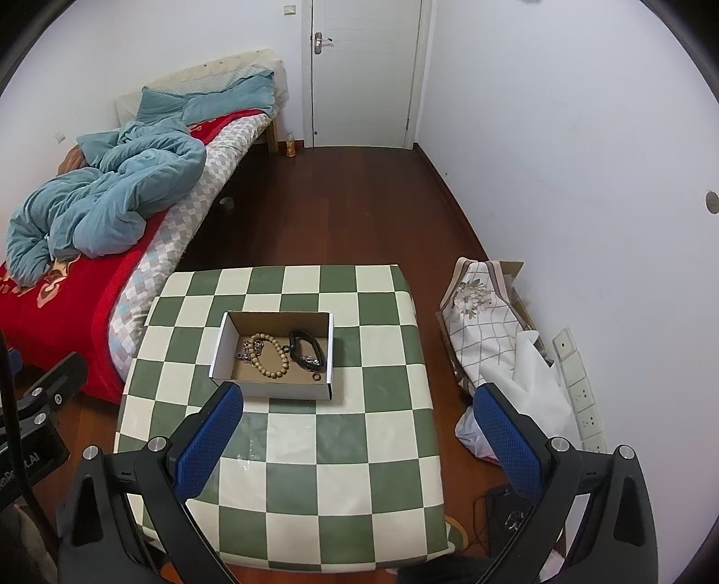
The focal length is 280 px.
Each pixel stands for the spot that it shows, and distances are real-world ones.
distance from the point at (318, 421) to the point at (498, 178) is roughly 46.6 inches
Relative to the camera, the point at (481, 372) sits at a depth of 27.9 inches.
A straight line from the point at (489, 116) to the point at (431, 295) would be 36.2 inches long.
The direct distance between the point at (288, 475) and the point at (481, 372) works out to 23.0 inches.
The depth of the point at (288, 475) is 13.4 inches.
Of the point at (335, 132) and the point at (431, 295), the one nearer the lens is the point at (431, 295).
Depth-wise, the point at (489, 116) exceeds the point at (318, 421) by 22.7 inches.
